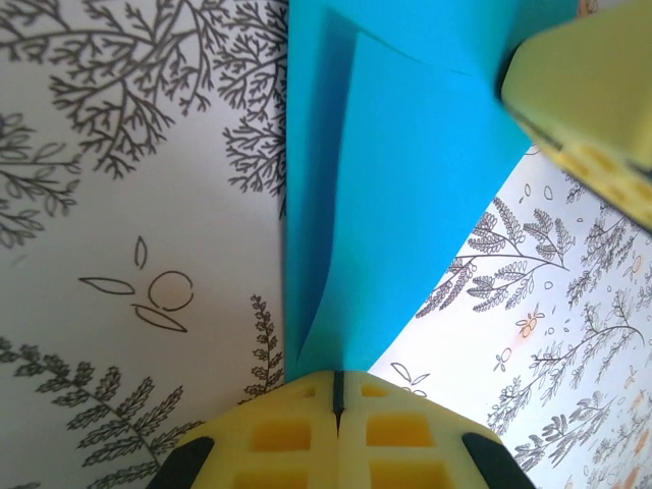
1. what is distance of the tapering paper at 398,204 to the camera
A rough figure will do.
Approx. 9 centimetres
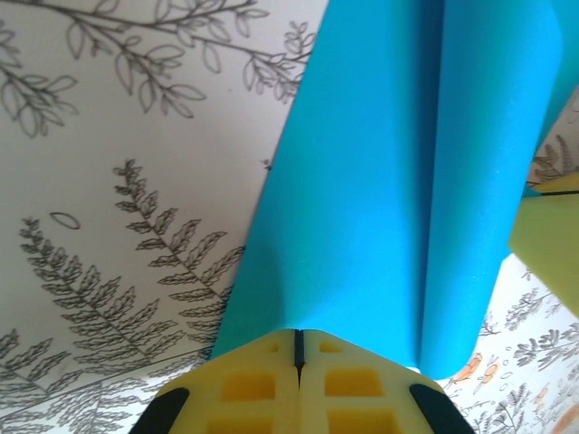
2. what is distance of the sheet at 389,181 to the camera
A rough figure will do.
Approx. 10 centimetres
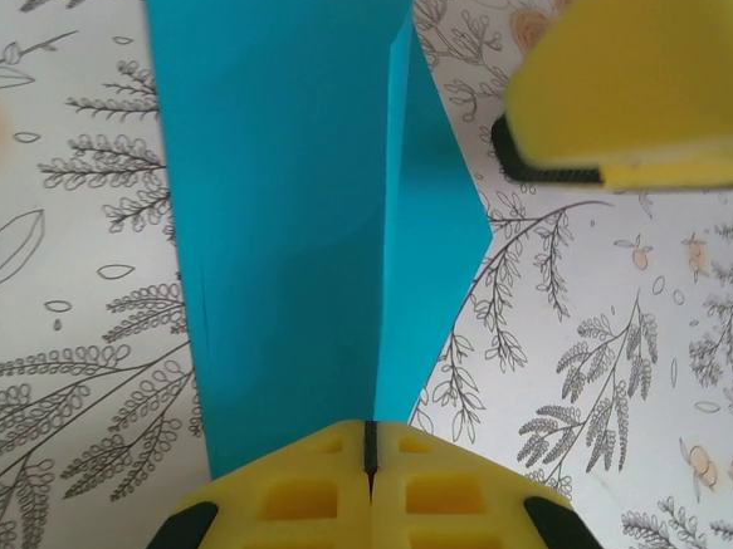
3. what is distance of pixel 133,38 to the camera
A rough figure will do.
Approx. 13 centimetres
